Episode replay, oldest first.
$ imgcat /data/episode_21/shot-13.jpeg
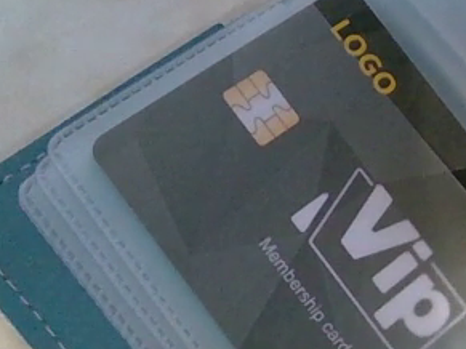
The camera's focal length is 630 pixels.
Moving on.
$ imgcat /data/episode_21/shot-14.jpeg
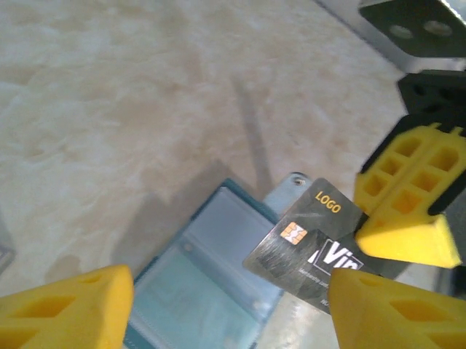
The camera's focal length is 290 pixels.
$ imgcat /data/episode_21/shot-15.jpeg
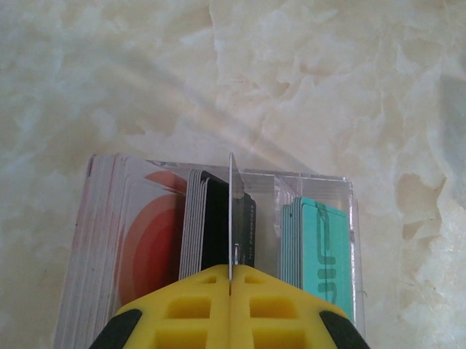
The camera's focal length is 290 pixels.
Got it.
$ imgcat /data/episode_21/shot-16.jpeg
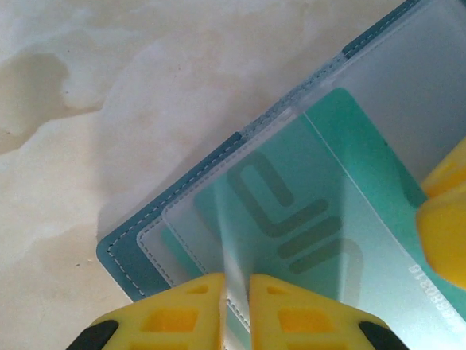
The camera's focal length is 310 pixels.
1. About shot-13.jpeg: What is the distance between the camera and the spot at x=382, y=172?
10.7 centimetres
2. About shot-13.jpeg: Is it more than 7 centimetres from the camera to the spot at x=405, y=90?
yes
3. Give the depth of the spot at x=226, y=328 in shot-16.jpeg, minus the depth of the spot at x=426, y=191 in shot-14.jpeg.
-2.9 centimetres
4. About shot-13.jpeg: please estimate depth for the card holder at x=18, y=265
10.0 centimetres
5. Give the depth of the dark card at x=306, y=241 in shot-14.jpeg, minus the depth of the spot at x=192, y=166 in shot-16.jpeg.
2.5 centimetres
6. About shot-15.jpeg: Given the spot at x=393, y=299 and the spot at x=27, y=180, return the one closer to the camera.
the spot at x=393, y=299
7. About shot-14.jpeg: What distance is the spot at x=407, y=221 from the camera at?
11.8 centimetres
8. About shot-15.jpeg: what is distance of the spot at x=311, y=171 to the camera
17.5 centimetres
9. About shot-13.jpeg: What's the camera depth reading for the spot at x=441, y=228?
10.4 centimetres
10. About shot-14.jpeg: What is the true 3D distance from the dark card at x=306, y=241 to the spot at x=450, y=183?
6.1 centimetres
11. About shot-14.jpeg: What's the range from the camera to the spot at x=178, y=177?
26.9 centimetres
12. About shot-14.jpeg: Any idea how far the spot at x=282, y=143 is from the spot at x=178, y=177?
13.4 centimetres
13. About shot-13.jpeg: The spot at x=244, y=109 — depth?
10.9 centimetres
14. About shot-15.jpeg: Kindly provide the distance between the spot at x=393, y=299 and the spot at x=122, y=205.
14.9 centimetres
